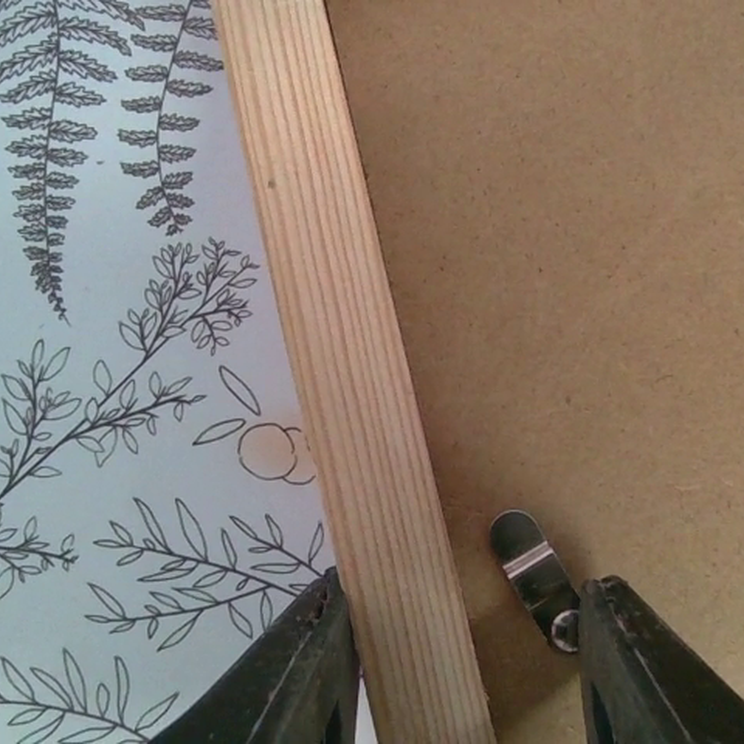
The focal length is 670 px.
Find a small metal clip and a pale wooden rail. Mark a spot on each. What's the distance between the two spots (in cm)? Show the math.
Small metal clip: at (526, 557), depth ≈ 9.8 cm
Pale wooden rail: at (284, 73), depth ≈ 9.1 cm
Difference across the image ≈ 7.5 cm
Depth difference = 9.8 − 9.1 = 0.7 cm
Straight-line distance = √(difference across the image² + depth difference²) = √(7.5² + 0.7²) = 7.5 cm
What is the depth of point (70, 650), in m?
0.10
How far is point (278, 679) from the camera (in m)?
0.06
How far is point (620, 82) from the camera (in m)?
0.11
